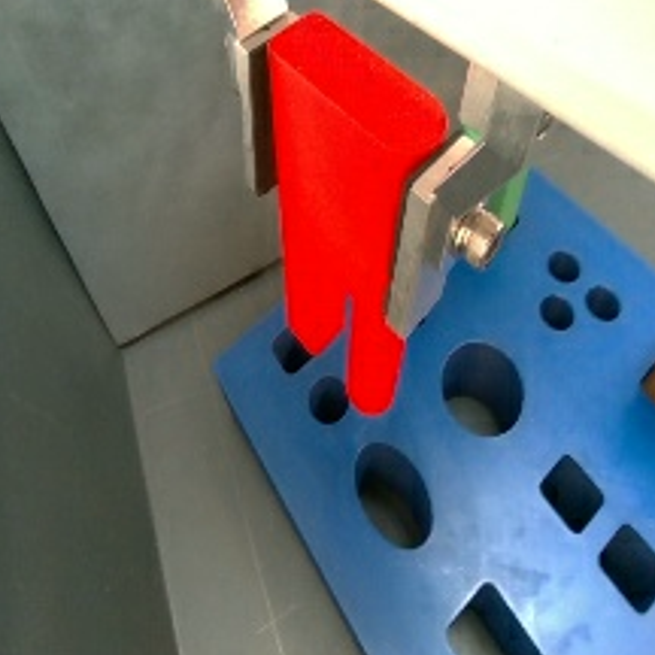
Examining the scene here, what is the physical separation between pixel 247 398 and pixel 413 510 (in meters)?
0.11

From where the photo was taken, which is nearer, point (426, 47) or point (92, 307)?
point (92, 307)

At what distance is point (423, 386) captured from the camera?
0.26 metres

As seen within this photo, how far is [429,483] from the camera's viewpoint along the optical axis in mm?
238

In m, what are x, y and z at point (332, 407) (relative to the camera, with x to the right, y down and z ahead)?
(0.003, 0.037, 0.290)

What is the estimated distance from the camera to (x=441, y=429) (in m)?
0.25

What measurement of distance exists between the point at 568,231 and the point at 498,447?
0.12 metres

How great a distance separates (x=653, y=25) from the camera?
0.06 metres

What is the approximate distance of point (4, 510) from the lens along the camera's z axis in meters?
0.19

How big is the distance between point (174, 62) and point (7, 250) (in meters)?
0.14

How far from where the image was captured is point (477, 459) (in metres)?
0.24

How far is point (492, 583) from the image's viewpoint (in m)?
0.22

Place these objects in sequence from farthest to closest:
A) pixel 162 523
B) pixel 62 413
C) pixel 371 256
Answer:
pixel 162 523, pixel 62 413, pixel 371 256

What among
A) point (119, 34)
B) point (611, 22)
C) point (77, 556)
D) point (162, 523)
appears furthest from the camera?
point (119, 34)

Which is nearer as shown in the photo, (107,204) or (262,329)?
(262,329)

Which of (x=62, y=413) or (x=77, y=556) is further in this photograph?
(x=62, y=413)

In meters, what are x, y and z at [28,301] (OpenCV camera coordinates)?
(-0.172, -0.011, 0.265)

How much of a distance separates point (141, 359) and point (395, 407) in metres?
0.19

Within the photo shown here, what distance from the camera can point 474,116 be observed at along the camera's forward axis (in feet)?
0.35

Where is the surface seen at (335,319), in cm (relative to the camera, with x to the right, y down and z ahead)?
(0.3, -0.2, 17.8)

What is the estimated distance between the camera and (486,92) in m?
0.10

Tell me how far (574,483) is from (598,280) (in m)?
0.09

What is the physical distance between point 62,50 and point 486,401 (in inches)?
12.72
